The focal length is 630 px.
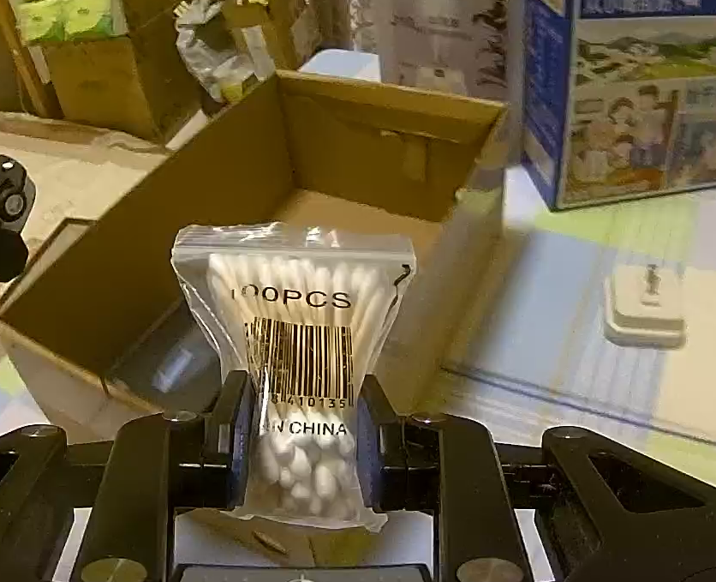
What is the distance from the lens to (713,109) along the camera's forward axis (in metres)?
0.51

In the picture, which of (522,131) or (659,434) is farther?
(522,131)

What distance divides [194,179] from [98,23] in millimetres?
841

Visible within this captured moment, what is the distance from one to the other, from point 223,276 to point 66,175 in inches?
47.49

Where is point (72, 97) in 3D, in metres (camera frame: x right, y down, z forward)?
(-0.640, -0.431, 1.293)

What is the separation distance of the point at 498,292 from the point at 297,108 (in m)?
0.24

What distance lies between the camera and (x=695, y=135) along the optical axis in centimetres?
52.5

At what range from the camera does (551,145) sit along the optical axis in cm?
53.4

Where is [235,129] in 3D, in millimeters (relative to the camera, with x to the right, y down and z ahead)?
(-101, -132, 509)

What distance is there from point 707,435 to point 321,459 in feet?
1.21

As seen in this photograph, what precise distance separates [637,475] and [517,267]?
0.46 meters

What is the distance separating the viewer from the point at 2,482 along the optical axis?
2.78 inches

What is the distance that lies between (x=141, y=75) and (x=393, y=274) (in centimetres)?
122.2

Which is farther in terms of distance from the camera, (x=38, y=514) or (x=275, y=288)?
(x=275, y=288)

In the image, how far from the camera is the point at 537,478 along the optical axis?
3.44 inches

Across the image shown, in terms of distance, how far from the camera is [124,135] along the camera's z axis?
50.66 inches

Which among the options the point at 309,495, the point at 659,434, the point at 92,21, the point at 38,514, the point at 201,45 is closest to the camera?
the point at 38,514

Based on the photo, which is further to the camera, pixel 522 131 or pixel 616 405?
pixel 522 131

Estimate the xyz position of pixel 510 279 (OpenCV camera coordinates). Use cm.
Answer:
(12.5, -0.8, 51.5)

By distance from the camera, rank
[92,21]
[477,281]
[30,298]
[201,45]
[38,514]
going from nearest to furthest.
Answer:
[38,514] < [30,298] < [477,281] < [92,21] < [201,45]

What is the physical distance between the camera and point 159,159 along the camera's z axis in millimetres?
1208

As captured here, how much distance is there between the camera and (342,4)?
1.73 metres

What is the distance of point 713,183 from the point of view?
1.862 ft
